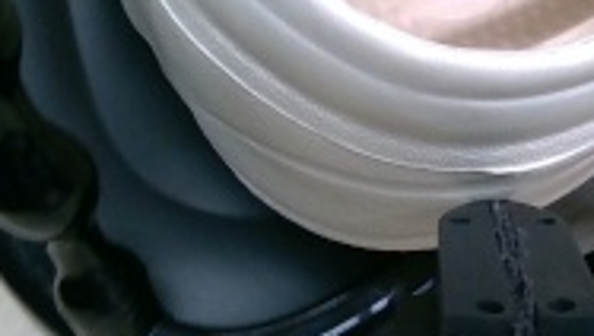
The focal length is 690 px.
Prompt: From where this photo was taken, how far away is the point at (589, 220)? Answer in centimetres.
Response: 27.4 cm, roughly.

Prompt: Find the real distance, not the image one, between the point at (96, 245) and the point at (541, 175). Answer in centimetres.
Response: They're about 7.6 cm apart.

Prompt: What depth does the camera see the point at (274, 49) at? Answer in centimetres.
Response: About 9.3 cm from the camera.

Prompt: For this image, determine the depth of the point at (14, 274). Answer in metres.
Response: 0.144 m from the camera.

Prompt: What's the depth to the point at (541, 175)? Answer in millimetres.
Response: Depth: 115 mm.

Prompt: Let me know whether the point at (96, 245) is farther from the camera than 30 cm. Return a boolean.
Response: False

